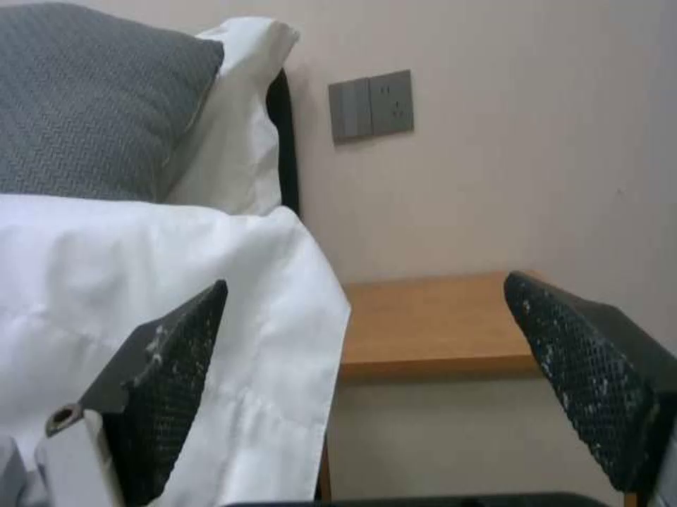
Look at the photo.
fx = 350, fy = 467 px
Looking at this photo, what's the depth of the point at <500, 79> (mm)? 621
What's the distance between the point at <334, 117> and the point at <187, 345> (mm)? 648
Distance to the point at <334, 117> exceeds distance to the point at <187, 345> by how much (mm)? 603
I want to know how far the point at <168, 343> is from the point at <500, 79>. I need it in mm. 681
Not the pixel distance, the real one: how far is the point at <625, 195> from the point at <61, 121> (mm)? 872
